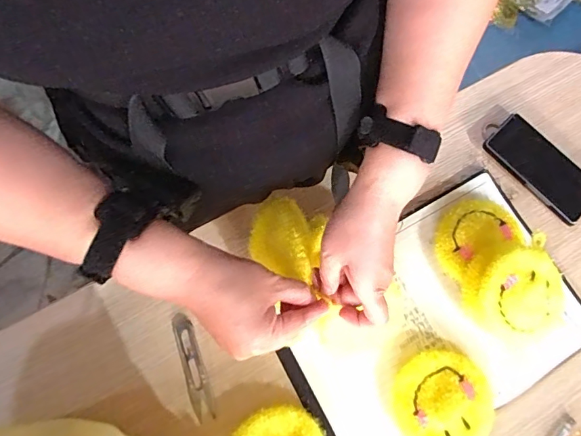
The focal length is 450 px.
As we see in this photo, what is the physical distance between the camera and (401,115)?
1.146 feet

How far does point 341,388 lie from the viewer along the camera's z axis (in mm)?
564

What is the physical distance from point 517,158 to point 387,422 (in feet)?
1.26

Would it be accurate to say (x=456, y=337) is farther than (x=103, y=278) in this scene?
Yes

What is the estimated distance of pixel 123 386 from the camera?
593 millimetres

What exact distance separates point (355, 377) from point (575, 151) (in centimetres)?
43.6

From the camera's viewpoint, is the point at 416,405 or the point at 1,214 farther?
the point at 416,405

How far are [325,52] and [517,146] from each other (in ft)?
1.32

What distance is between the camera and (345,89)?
1.172 ft

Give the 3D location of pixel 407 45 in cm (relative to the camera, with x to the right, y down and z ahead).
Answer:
(9.4, -13.8, 34.0)

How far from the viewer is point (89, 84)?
0.992 feet

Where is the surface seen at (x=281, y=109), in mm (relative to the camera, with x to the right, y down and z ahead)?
(-6, -87, 356)

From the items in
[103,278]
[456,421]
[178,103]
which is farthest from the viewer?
[456,421]

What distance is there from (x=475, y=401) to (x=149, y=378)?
38.8 centimetres

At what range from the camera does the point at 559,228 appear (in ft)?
1.91

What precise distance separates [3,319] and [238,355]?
38.68 inches

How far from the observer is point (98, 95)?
1.041ft

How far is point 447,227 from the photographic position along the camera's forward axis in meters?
0.57

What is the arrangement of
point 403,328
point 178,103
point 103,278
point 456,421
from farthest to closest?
point 403,328 > point 456,421 > point 103,278 > point 178,103

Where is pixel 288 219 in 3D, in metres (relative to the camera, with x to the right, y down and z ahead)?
(0.001, 0.000, 0.431)

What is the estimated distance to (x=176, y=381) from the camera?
594 millimetres

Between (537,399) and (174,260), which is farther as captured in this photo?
(537,399)

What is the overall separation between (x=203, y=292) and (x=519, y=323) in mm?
353
